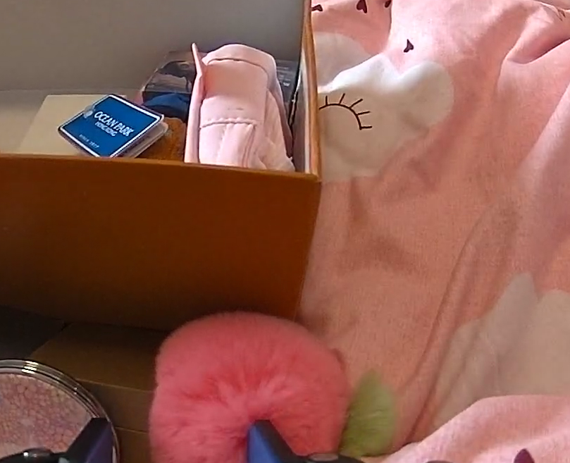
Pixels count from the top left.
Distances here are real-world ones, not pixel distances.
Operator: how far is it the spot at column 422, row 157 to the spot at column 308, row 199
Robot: The distance is about 16.2 centimetres.
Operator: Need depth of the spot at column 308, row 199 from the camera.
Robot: Roughly 16.7 centimetres.
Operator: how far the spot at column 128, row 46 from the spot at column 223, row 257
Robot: ~23.4 centimetres
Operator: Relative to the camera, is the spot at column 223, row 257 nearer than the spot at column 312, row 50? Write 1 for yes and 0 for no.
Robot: 1
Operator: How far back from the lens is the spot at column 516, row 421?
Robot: Roughly 14.2 centimetres.
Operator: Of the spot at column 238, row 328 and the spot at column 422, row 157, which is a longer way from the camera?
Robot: That would be the spot at column 422, row 157.
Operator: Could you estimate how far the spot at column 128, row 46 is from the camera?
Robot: Roughly 35.3 centimetres.
